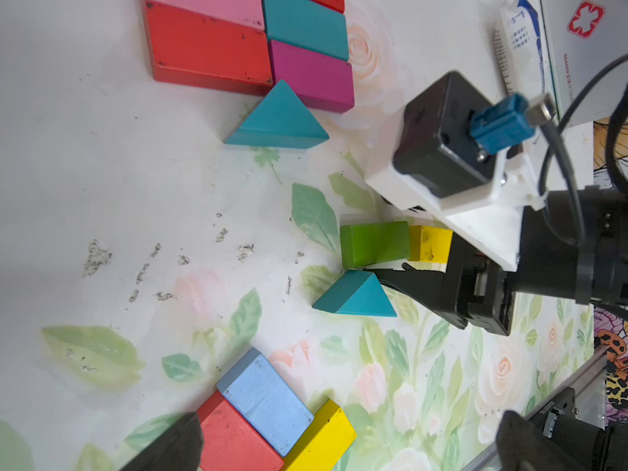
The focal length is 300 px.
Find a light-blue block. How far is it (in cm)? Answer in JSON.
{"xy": [253, 387], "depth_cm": 17.8}
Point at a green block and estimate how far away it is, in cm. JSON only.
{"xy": [373, 243], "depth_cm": 23.2}
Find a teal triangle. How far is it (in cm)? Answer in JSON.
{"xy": [280, 124], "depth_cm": 16.9}
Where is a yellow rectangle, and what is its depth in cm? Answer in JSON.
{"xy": [328, 438], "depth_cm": 21.1}
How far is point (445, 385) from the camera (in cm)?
31.1
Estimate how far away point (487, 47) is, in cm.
34.5
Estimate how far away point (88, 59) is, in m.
0.142
